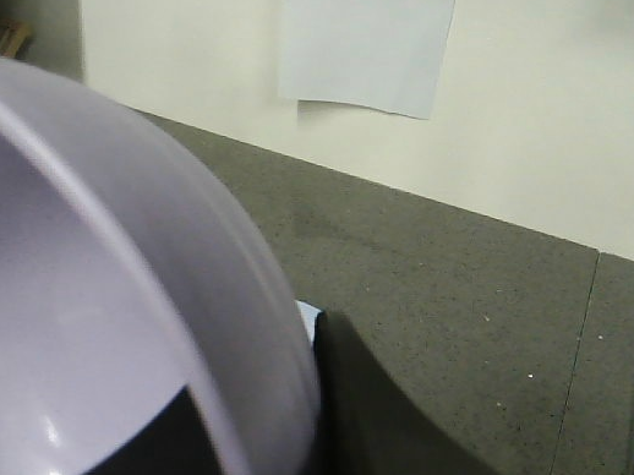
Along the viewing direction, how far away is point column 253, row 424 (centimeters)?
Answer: It's roughly 7.3 cm from the lens.
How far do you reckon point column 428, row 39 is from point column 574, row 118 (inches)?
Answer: It's about 7.3 in.
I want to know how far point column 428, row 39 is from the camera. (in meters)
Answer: Approximately 0.712 m.
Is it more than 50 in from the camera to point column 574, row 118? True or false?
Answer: False
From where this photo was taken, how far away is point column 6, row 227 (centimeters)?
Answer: About 13.8 cm.
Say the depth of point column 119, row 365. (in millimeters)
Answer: It's 154 mm away.
